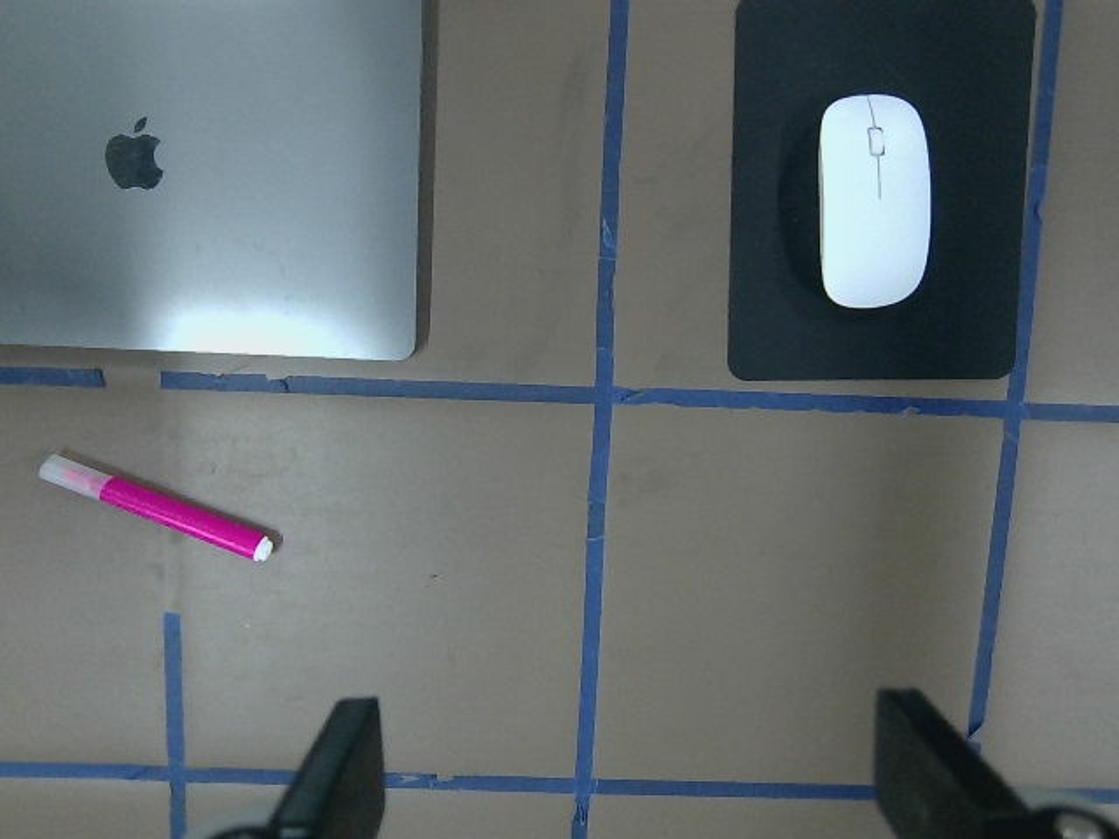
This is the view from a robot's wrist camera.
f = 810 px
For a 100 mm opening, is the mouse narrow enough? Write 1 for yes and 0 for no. 1
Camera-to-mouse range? It's about 428 mm away.
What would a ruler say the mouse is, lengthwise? Maybe 112 mm.
